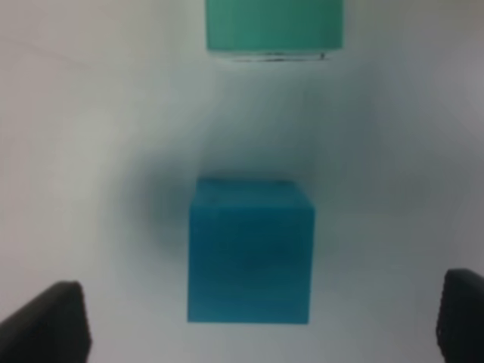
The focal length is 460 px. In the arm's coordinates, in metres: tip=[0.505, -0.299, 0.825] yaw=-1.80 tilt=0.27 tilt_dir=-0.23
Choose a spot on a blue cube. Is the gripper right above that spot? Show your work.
Blue cube: at (249, 250)
Where the gripper would land: (249, 269)
Gap right in the image ≈ 0.000 m
Gap up in the image ≈ 0.006 m
Image right, in the arm's axes = (cos(yaw), sin(yaw)) = (cos(-1.80), sin(-1.80)) = (-0.227, -0.974)
Image up, in the arm's axes = (-sin(yaw), cos(yaw)) = (0.974, -0.227)
Move = gap right * image right + gap up * image up = 0.000 * (-0.227, -0.974) + 0.006 * (0.974, -0.227) = (0.006, -0.001) m
Goal = tip + move = (0.505, -0.299) + (0.006, -0.001) = (0.511, -0.300) m
Length of the move = sqrt(0.006^2 + (-0.001)^2) = 0.006 m
Lined up (within 0.02 m)? 0.006 < 0.02, so yes
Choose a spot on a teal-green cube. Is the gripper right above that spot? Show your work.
Teal-green cube: at (274, 25)
Where the gripper would land: (249, 269)
Gap right in the image ≈ 0.006 m
Gap up in the image ≈ 0.073 m
Image right, in the arm's axes = (cos(yaw), sin(yaw)) = (cos(-1.80), sin(-1.80)) = (-0.227, -0.974)
Image up, in the arm's axes = (-sin(yaw), cos(yaw)) = (0.974, -0.227)
Move = gap right * image right + gap up * image up = 0.006 * (-0.227, -0.974) + 0.073 * (0.974, -0.227) = (0.070, -0.022) m
Goal = tip + move = (0.505, -0.299) + (0.070, -0.022) = (0.575, -0.321) m
Length of the move = sqrt(0.070^2 + (-0.022)^2) = 0.073 m
Lined up (within 0.02 m)? 0.073 >= 0.02, so no
